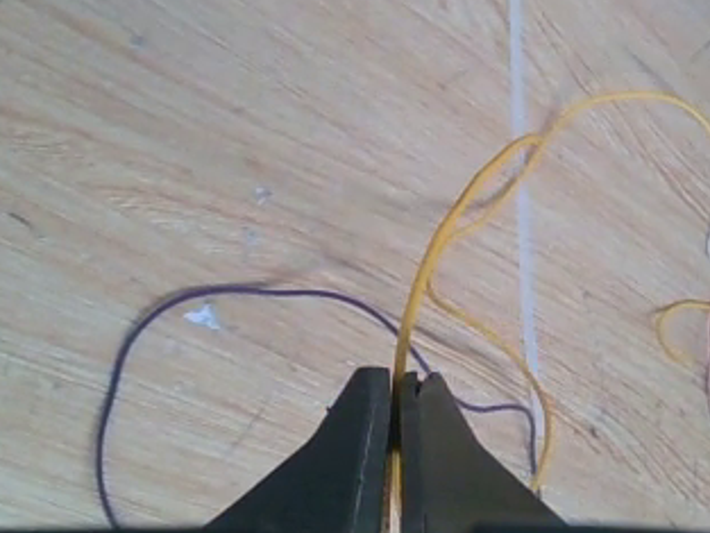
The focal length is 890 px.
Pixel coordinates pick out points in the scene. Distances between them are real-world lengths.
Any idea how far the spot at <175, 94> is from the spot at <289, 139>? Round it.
4 cm or so.

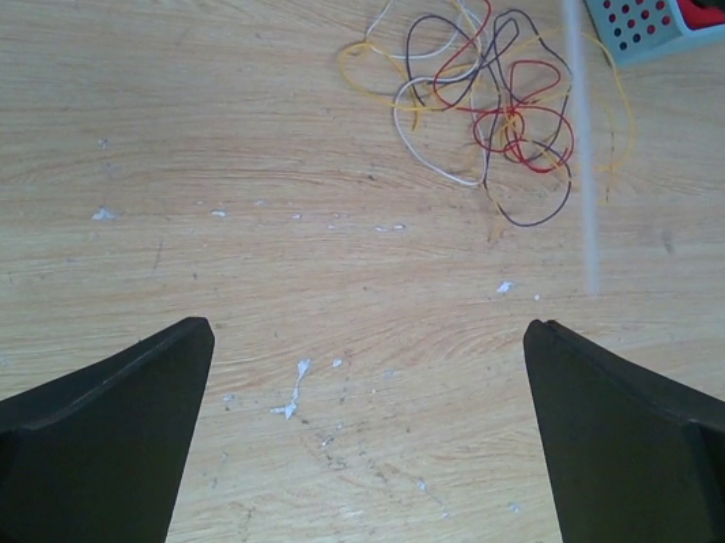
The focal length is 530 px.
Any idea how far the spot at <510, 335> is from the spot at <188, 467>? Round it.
26 cm or so.

